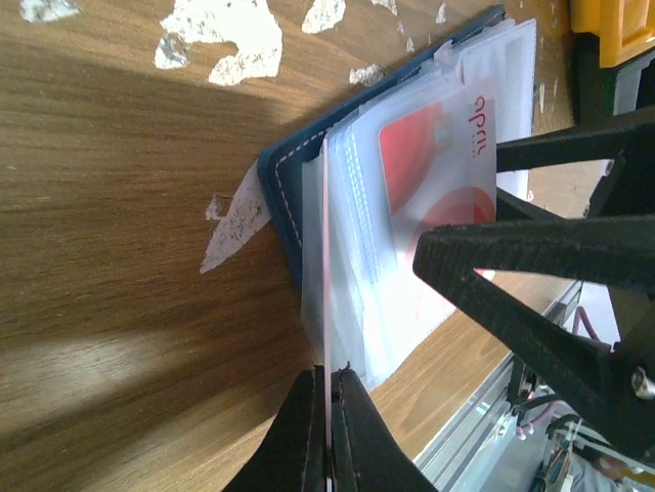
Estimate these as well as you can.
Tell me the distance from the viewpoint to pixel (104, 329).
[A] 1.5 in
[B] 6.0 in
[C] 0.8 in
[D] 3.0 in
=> D
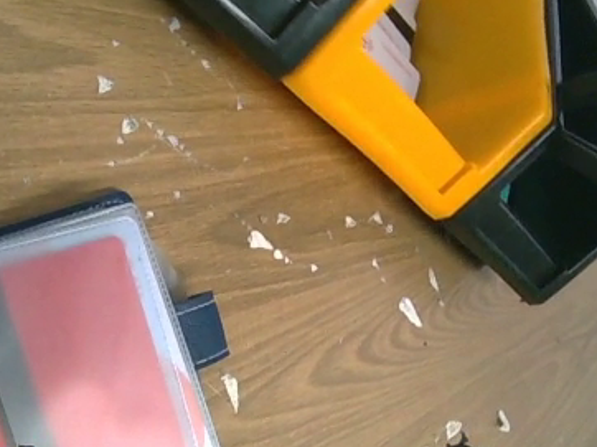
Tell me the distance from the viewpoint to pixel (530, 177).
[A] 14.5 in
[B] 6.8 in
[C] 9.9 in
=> A
